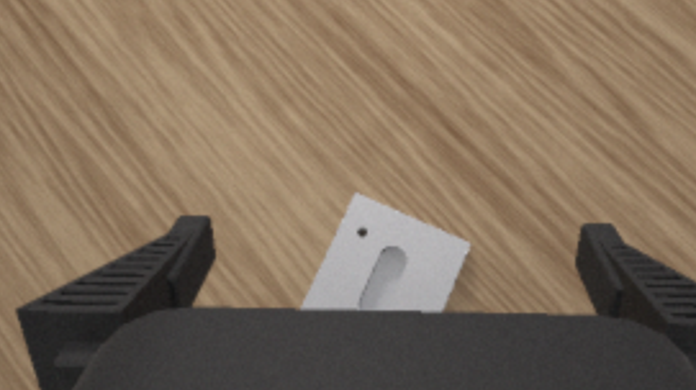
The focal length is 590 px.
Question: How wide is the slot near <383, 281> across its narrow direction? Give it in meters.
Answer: 0.019 meters.

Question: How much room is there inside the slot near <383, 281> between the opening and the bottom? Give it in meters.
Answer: 0.011 meters.

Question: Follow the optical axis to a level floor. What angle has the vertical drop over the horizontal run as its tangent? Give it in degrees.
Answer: 76°.

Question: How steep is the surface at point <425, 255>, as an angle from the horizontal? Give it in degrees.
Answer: 0°.

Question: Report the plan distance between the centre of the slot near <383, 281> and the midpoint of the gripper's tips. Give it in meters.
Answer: 0.026 meters.

